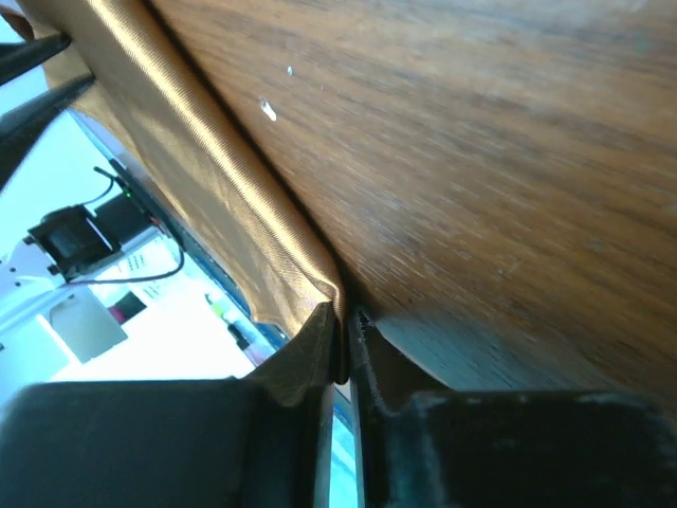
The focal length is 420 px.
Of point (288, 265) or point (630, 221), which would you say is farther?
point (288, 265)

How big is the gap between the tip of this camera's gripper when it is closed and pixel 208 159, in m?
0.079

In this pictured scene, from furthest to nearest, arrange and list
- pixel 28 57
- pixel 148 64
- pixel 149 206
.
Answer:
pixel 149 206 → pixel 28 57 → pixel 148 64

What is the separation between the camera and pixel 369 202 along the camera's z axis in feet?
0.299

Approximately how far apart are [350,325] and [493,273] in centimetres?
6.9

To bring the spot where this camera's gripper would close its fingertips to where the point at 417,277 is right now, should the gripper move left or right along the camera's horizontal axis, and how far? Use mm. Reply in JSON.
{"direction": "right", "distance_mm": 18}

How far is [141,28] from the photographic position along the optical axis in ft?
0.382

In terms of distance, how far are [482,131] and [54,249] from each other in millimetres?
607

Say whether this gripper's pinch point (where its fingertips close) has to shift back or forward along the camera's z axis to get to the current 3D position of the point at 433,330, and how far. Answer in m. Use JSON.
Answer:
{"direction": "back", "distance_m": 0.039}

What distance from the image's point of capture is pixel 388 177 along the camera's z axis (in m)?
0.079

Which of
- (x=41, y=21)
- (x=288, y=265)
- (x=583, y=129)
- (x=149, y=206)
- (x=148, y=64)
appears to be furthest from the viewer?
(x=149, y=206)

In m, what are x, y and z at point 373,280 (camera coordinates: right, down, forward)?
(0.008, 0.006, 0.120)

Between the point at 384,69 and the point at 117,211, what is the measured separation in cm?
60.6

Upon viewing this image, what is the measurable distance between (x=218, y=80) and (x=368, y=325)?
8.0 centimetres

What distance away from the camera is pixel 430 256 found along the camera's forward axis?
86mm

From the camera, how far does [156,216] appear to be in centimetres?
57.2

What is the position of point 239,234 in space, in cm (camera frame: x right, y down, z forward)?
(-5.3, -1.3, 20.6)

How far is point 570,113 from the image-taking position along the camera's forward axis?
0.144 feet

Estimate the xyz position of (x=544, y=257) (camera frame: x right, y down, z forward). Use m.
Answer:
(0.029, 0.000, 0.061)

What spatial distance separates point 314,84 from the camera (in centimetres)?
7.7

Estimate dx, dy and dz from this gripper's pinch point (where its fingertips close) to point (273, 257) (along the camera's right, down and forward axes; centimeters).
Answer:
(-2.7, -1.9, 1.3)

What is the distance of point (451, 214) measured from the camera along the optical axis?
0.072 m

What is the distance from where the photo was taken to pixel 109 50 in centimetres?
18.2

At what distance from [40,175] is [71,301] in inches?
25.38

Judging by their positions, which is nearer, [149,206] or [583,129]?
[583,129]

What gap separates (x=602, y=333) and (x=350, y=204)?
5.9 centimetres
